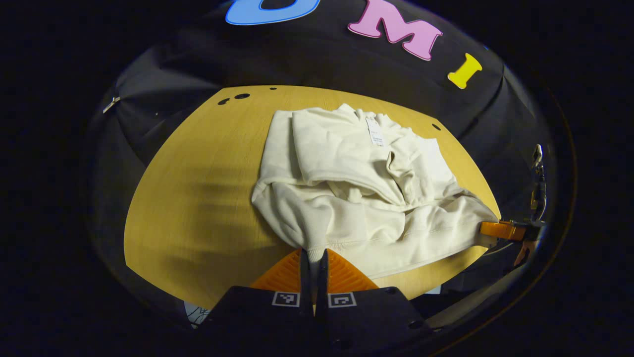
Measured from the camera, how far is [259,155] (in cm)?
27.8

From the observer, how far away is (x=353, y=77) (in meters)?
0.464

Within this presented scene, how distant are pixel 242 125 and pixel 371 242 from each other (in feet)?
1.247

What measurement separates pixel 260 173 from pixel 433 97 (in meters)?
0.818

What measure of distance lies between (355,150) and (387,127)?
18.9 centimetres

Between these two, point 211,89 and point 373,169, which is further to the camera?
point 211,89

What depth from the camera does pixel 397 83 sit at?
458 mm

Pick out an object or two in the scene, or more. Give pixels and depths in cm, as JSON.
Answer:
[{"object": "cream sweatshirt", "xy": [356, 184], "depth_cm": 21.6}, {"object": "wooden table", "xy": [198, 198], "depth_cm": 20.4}]

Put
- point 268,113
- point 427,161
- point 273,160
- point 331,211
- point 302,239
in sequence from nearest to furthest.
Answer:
point 302,239 < point 331,211 < point 273,160 < point 427,161 < point 268,113

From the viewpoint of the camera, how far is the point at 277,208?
0.616ft

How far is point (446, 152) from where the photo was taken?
43.1 centimetres

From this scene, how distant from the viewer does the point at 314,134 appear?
0.969 feet

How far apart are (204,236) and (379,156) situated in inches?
13.41

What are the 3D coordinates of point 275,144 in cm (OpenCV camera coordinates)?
(-7.8, -8.2, 28.8)

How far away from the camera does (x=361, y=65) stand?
39.6 cm

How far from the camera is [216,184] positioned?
0.743ft

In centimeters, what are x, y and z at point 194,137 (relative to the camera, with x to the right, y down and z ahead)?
(-29.7, -12.6, 29.0)
